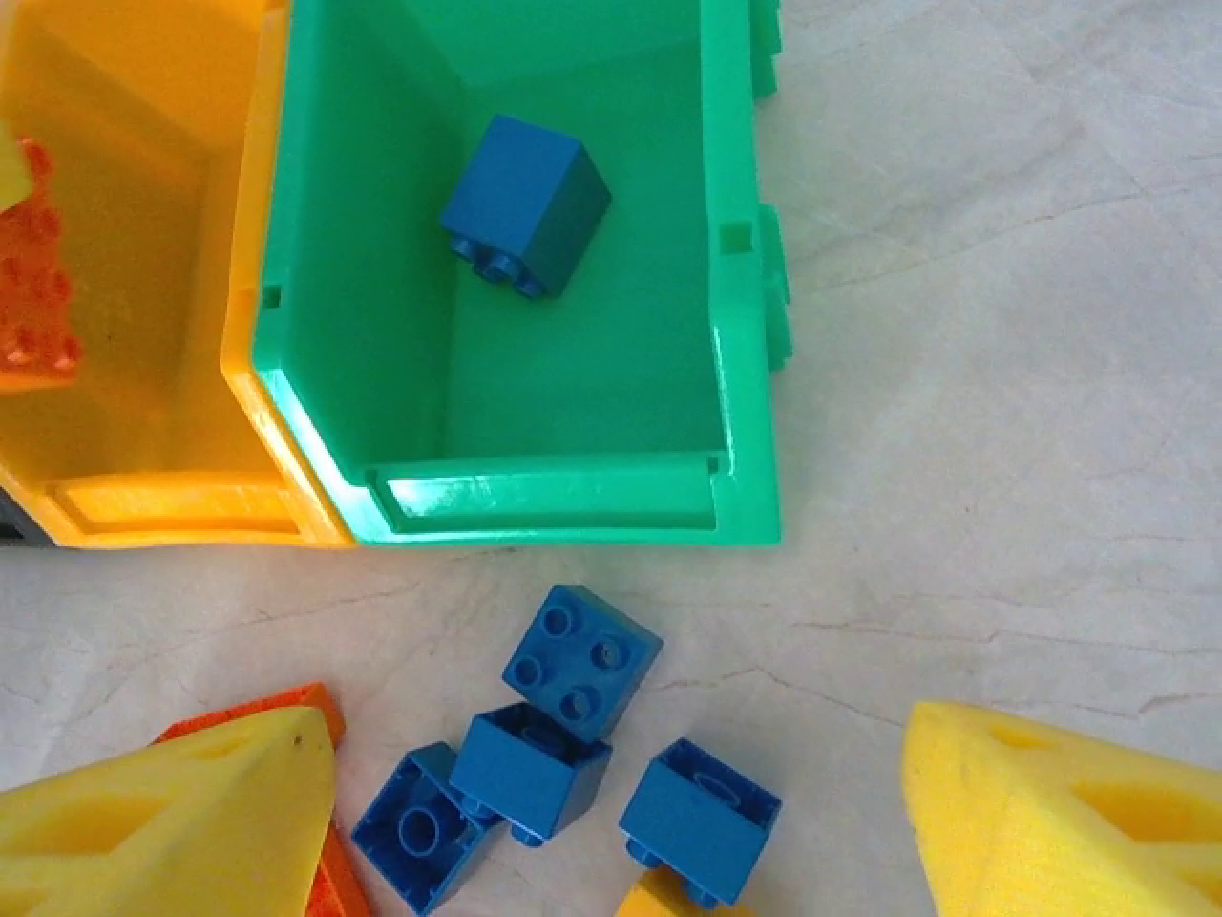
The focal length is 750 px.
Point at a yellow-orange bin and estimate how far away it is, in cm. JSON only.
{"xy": [142, 94], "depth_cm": 27.4}
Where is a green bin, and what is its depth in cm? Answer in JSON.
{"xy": [461, 411], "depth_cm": 24.6}
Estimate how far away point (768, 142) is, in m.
0.233
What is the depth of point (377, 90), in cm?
21.6
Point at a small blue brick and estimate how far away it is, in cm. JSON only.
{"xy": [527, 205], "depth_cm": 21.6}
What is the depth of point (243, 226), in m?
0.190
